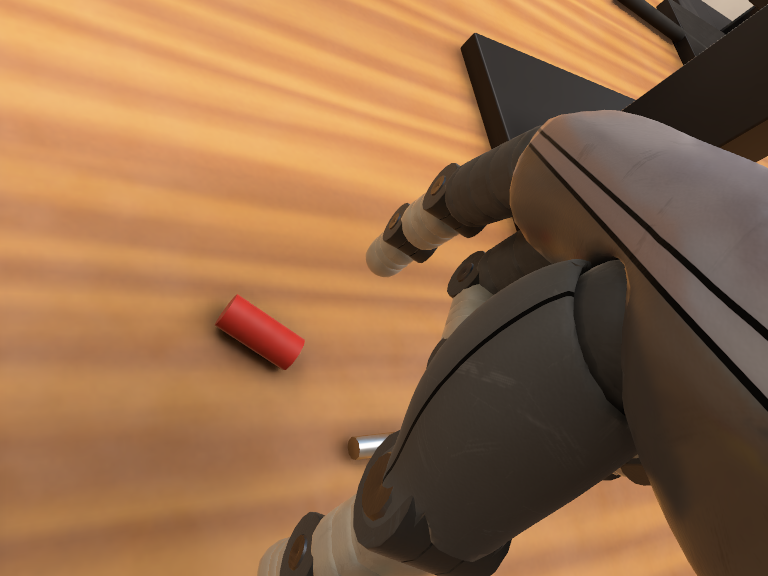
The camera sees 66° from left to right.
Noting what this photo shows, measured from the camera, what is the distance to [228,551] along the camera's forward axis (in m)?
0.216

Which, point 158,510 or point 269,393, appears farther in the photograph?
point 269,393

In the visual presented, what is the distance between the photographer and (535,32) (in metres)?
0.543

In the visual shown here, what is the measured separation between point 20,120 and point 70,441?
5.17 inches

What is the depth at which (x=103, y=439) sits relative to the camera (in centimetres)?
20.8

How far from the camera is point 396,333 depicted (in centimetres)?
30.3

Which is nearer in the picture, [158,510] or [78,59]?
[158,510]

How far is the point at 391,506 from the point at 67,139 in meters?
0.224

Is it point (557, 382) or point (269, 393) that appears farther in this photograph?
point (269, 393)

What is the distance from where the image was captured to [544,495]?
0.081 metres

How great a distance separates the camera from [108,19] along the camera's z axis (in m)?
0.281

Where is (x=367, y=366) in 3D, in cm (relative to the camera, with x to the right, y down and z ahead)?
(-0.8, 3.8, 28.5)

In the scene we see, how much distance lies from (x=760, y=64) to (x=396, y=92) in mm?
236

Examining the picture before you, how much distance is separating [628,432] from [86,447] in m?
0.190

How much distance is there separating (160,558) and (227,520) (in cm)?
2.6

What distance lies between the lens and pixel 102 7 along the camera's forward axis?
28.2 centimetres

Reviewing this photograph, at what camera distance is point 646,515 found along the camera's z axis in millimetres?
357

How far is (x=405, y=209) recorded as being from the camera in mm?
184

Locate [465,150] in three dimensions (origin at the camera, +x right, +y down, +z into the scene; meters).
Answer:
(0.056, -0.095, 0.404)

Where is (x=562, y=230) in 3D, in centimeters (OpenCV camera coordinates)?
(2.9, -0.9, 9.4)

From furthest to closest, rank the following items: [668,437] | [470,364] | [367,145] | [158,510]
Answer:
[367,145] > [158,510] > [470,364] > [668,437]

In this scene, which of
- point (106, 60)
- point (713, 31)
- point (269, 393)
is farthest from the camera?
point (713, 31)

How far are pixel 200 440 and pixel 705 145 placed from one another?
7.84 inches
